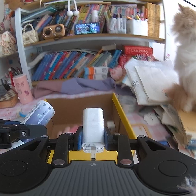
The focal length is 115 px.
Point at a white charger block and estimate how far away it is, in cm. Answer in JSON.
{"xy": [93, 127], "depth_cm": 11.9}
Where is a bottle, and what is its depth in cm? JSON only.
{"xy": [40, 114], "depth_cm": 15.0}
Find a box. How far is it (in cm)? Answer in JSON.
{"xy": [124, 116], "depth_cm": 26.9}
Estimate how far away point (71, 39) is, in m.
0.65
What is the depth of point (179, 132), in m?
0.31
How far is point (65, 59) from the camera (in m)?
0.71
